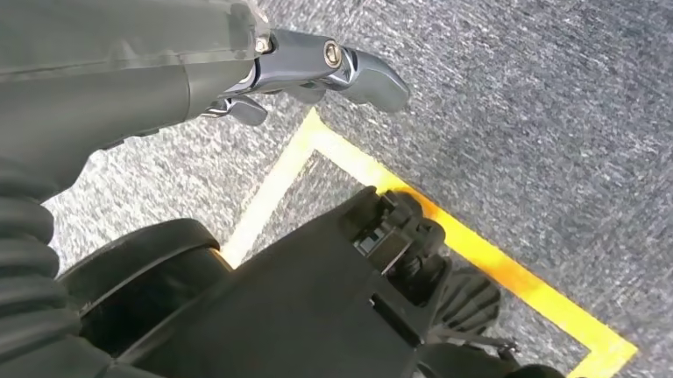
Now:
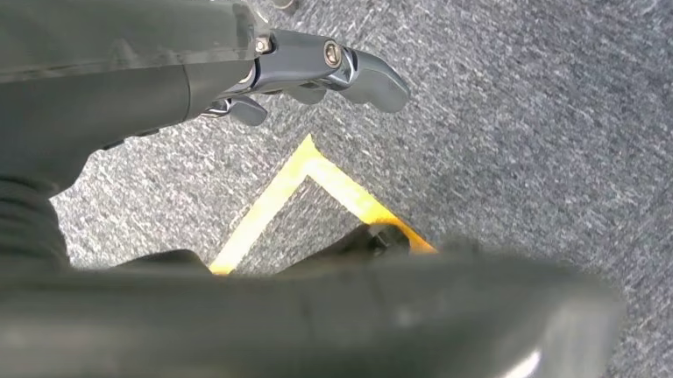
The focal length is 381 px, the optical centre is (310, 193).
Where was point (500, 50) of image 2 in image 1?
[506, 2]
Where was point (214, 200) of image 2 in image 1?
[224, 182]
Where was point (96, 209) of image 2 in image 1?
[110, 199]
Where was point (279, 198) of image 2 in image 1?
[289, 174]
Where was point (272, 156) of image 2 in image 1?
[277, 132]
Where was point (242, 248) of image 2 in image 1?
[255, 227]
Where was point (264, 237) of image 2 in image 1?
[276, 214]
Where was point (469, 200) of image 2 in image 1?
[480, 162]
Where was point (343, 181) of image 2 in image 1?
[351, 152]
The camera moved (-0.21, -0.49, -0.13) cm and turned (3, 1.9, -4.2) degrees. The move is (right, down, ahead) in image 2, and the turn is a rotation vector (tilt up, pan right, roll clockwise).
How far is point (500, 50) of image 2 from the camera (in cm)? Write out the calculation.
Same point in image 1: (506, 2)
Lens distortion: small
With the camera's turn undone = (506, 2) rotated by (-3, -1.9, 4.2) degrees = (498, 43)
Disparity in y = 43 - 50 = -7 px, too small to triangulate
Depth by eye: about 25.9 cm
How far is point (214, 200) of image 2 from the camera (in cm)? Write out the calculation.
Same point in image 1: (224, 182)
Lens distortion: small
With the camera's turn undone = (224, 182) rotated by (-3, -1.9, 4.2) degrees = (211, 195)
Disparity in y = 195 - 200 = -5 px, too small to triangulate
Depth by eye: about 32.3 cm
